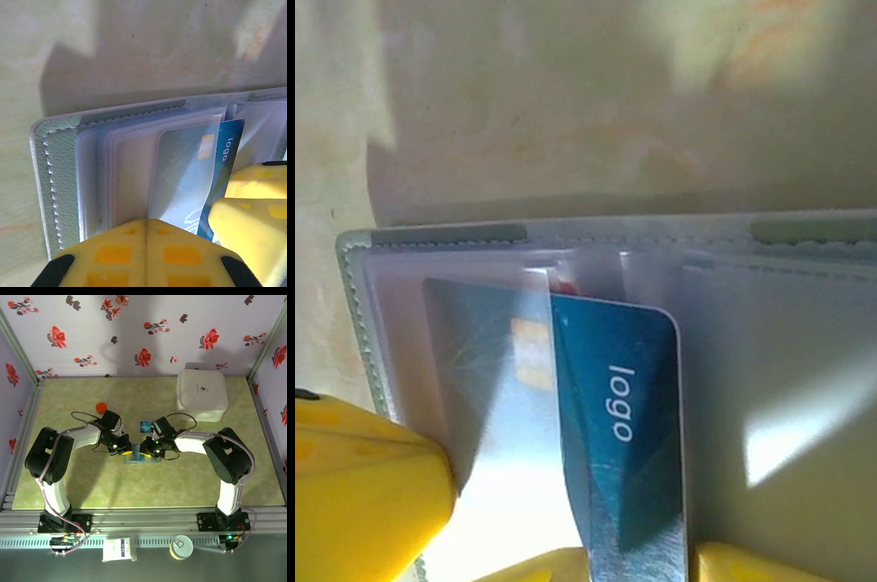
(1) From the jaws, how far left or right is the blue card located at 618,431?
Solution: For the blue card located at 618,431: 0.3 cm left.
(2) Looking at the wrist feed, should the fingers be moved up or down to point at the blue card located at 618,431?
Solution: Move the hand up.
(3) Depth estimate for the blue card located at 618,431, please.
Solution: That's 8.4 cm.
